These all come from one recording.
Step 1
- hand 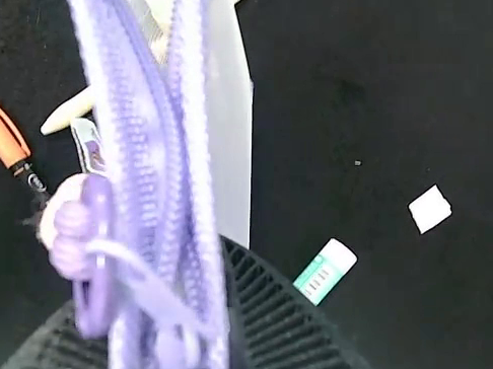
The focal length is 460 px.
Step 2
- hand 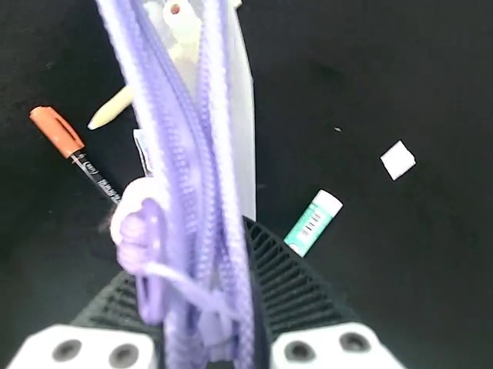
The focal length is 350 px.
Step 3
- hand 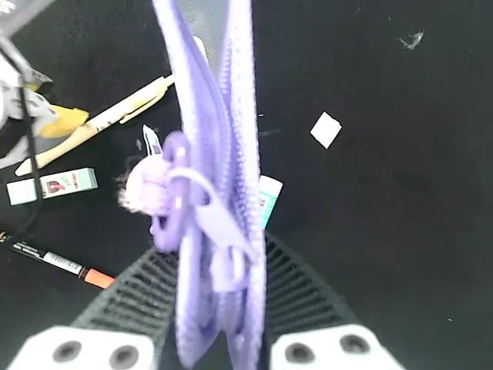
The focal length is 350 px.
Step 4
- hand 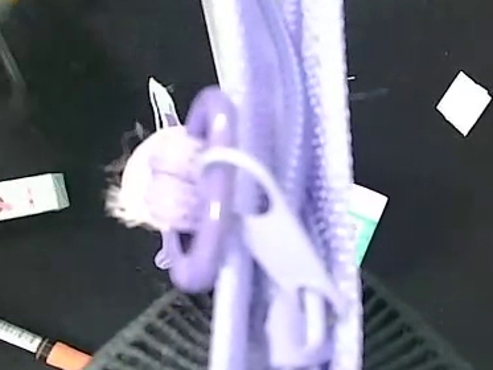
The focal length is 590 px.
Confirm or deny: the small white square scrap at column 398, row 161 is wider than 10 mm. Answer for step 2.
Yes.
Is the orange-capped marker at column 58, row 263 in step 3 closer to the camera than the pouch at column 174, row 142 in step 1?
No.
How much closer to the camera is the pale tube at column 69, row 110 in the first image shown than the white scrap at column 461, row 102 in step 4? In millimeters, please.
41 mm.
